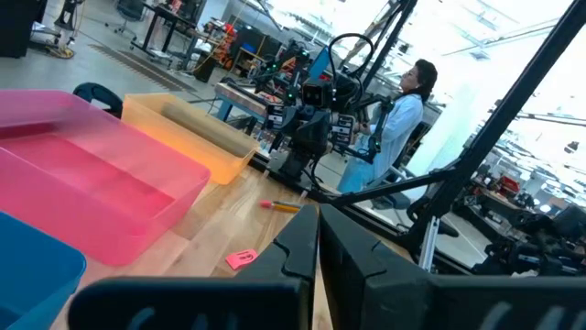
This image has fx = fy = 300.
> Which of the two, the red eraser at (x=239, y=259) or the blue bin at (x=41, y=262), is closer to the fingers of the gripper?
The blue bin — that one's closer.
